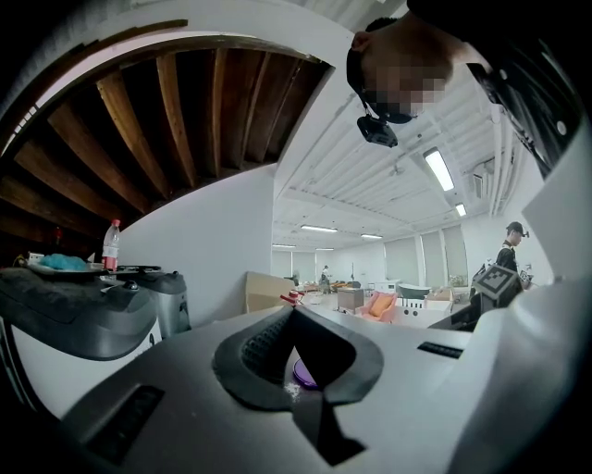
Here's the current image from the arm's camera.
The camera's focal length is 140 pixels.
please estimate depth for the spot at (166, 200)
106.2 cm

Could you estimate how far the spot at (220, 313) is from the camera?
117.8 cm

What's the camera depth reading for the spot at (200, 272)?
116.4 cm

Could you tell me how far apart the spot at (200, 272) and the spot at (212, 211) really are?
61.3 cm

